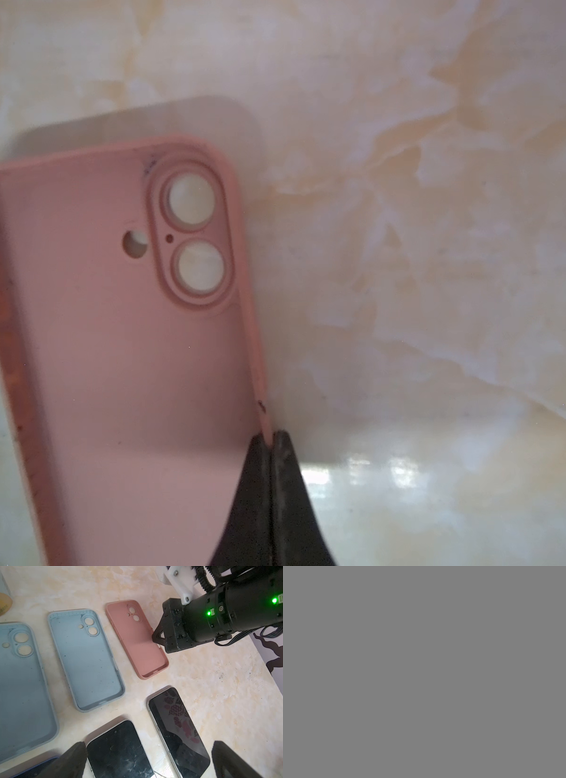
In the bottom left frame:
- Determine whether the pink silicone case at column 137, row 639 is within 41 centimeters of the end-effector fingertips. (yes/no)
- yes
